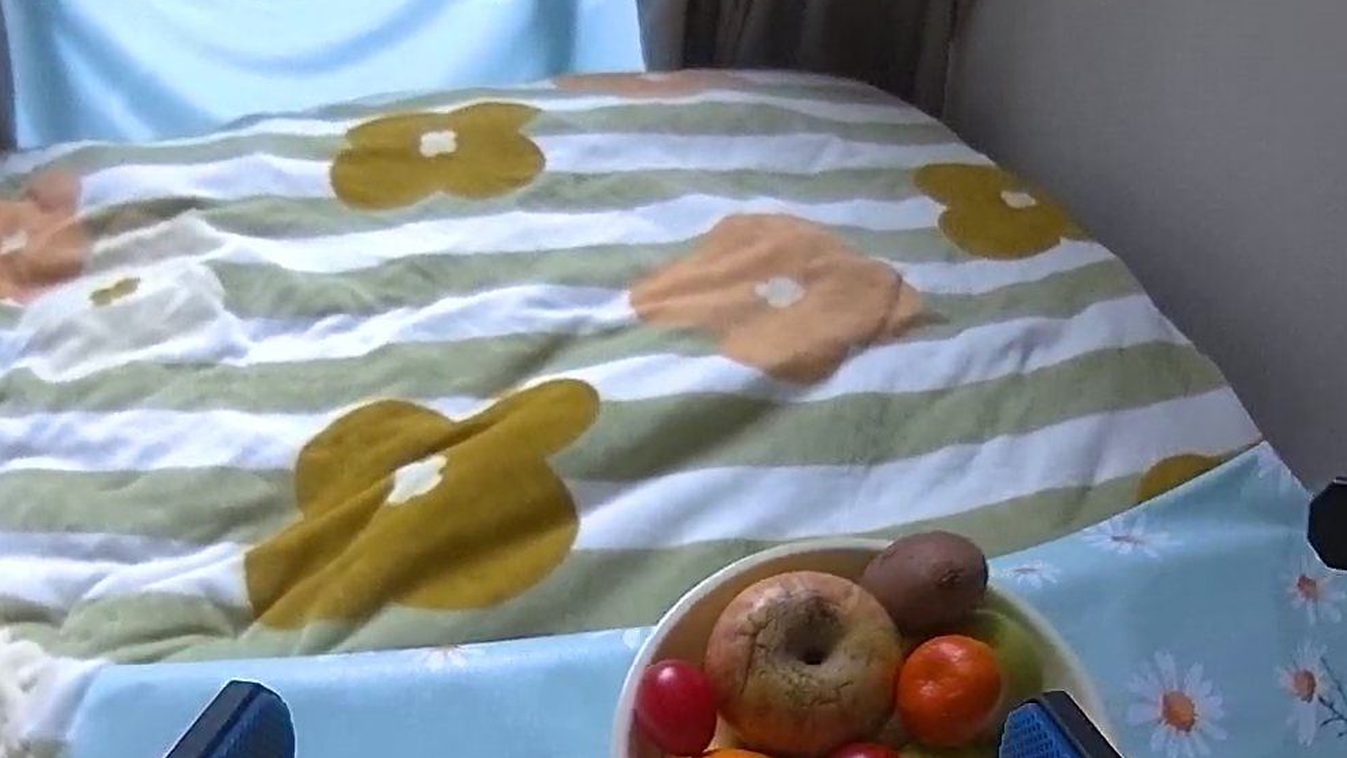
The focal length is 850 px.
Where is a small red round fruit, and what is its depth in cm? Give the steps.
Pixel: (674, 703)
Edges: (676, 659), (676, 755)
Apparent size = 755 - 659 = 96 px
Actual size ≈ 3.4 cm
Depth = focal length × actual size / apparent size = 850 × 3.4 / 96 = 30.1 cm
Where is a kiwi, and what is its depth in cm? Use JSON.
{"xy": [933, 580], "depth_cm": 29.7}
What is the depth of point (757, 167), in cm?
100.8
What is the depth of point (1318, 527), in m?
0.14
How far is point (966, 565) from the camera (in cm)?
30.2
